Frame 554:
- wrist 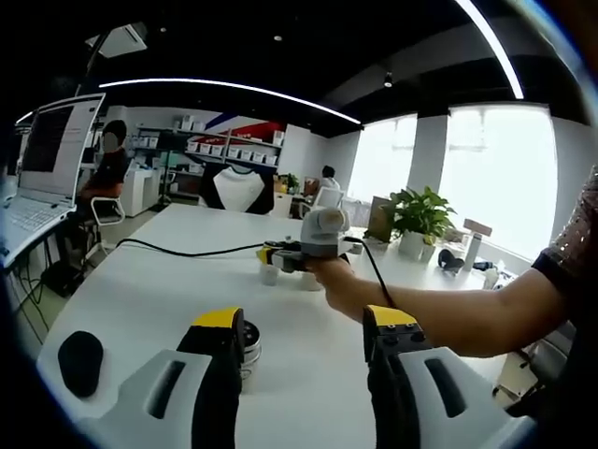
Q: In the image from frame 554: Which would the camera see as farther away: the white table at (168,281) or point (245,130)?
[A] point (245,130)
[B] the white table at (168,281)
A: A
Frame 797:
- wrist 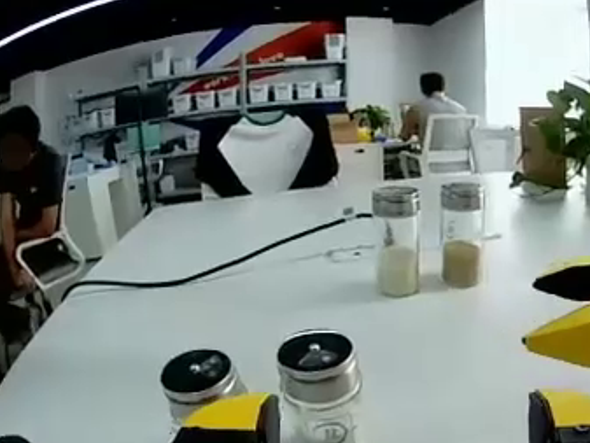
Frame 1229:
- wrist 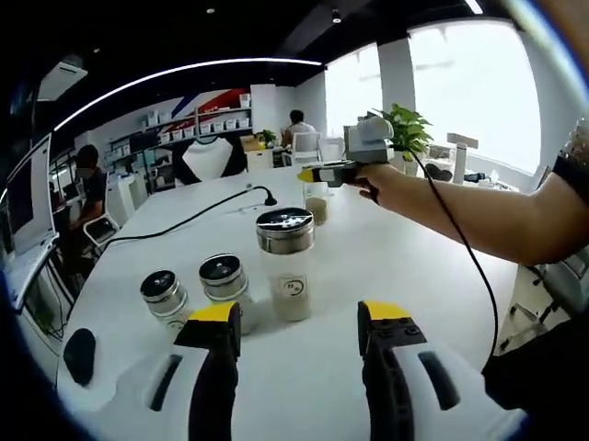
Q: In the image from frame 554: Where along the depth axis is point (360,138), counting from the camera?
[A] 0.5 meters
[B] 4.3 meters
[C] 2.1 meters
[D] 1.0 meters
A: B
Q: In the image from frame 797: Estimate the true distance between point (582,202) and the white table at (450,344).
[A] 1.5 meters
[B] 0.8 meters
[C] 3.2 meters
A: B
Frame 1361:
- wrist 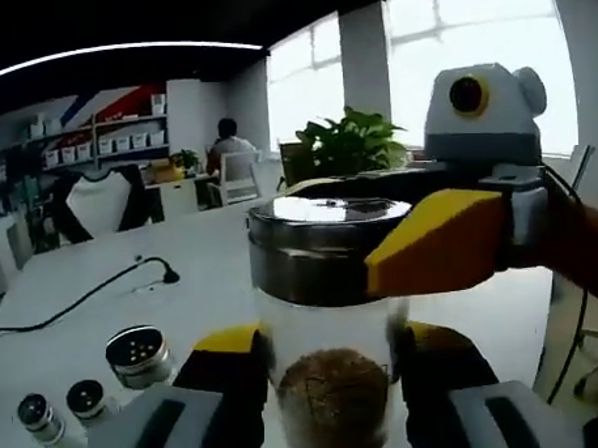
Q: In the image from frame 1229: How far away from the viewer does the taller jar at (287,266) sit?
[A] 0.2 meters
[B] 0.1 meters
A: A
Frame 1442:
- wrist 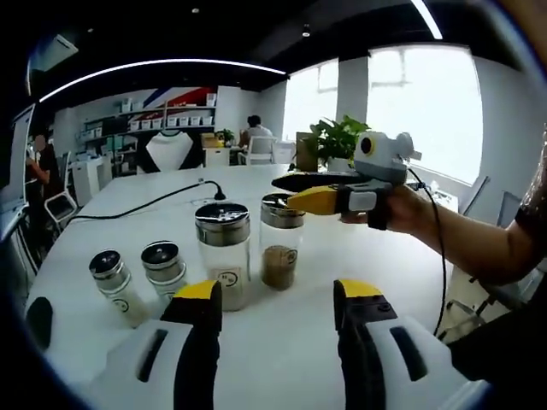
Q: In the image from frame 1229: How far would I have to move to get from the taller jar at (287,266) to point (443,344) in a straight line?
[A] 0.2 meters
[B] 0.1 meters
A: A
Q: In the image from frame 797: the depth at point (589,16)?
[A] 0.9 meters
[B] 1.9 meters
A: B
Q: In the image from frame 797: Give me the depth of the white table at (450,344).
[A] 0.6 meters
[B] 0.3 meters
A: B
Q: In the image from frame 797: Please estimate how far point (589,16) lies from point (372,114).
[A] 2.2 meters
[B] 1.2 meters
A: A
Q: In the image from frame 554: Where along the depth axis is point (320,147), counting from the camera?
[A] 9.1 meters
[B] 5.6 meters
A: B
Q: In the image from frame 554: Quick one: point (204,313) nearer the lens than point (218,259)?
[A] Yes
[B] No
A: A
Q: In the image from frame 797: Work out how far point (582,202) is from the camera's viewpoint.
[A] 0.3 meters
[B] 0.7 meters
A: B
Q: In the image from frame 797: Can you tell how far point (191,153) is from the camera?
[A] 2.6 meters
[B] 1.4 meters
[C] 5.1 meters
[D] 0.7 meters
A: C
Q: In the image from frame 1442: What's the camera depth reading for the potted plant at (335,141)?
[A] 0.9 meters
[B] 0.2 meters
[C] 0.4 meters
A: A
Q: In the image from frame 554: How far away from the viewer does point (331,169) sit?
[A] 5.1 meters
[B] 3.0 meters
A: B
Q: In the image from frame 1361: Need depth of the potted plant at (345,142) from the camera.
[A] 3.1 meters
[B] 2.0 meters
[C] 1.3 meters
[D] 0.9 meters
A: D
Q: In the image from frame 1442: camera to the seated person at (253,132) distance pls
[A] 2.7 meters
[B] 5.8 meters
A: A
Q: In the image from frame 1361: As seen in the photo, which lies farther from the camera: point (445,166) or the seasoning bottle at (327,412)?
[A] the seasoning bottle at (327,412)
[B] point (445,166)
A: B
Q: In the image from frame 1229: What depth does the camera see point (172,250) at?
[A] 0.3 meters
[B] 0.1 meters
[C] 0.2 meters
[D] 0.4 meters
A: D
